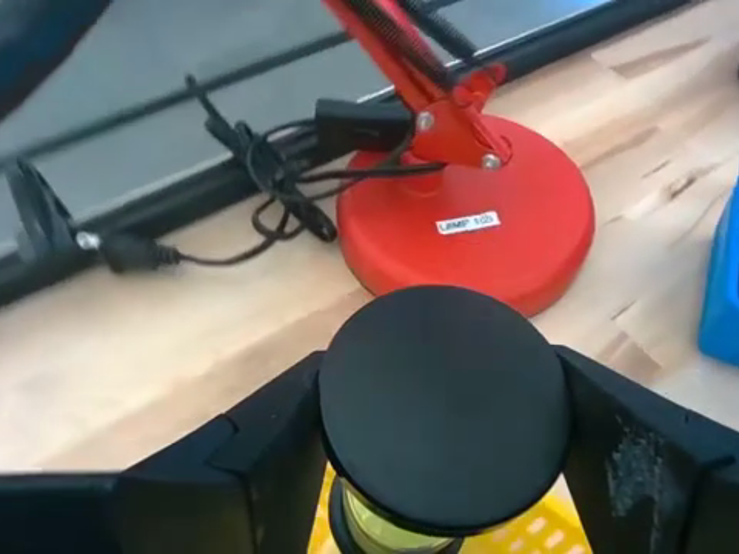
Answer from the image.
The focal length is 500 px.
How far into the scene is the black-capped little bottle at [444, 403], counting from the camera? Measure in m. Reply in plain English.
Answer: In this image, the depth of the black-capped little bottle at [444, 403] is roughly 0.088 metres.
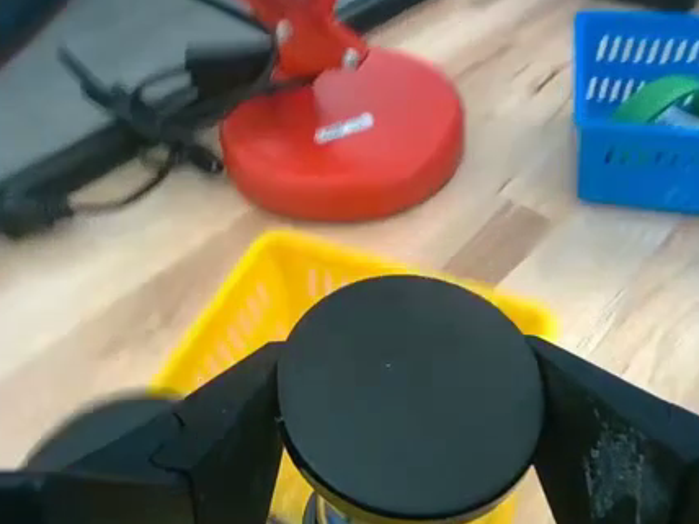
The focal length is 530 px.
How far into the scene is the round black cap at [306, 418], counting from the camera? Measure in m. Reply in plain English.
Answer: In this image, the depth of the round black cap at [306, 418] is roughly 0.084 metres.
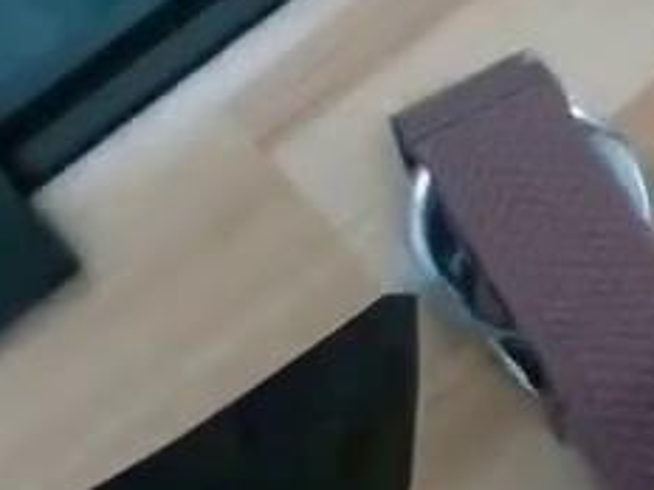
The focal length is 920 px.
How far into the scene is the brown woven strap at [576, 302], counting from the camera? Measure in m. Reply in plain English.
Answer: In this image, the depth of the brown woven strap at [576, 302] is roughly 0.117 metres.
